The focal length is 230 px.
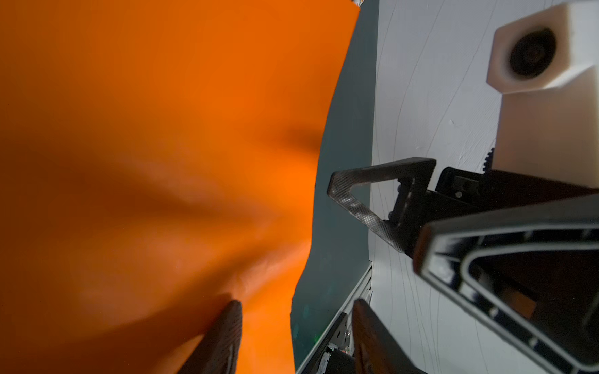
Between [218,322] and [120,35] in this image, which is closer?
[120,35]

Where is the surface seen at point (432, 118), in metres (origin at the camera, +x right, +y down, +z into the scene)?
(0.300, -0.145, 0.519)

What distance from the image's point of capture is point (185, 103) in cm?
6.7

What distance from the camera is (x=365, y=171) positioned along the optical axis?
0.141m

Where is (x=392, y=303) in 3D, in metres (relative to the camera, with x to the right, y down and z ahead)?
(0.241, 0.282, 0.600)

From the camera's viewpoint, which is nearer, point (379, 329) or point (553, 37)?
point (379, 329)

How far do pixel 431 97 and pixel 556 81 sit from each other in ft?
1.545

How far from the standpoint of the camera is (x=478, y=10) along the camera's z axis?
0.452 metres

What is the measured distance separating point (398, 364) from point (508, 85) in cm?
13.7

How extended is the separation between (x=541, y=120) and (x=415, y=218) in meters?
0.076

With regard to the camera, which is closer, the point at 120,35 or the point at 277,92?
the point at 120,35

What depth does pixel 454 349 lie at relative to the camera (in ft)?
1.796

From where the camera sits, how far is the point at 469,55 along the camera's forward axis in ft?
1.541

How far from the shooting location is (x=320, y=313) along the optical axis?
35.5 cm

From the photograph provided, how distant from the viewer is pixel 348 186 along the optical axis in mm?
139

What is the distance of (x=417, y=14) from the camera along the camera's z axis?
50.0cm

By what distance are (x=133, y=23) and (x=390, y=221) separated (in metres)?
0.155
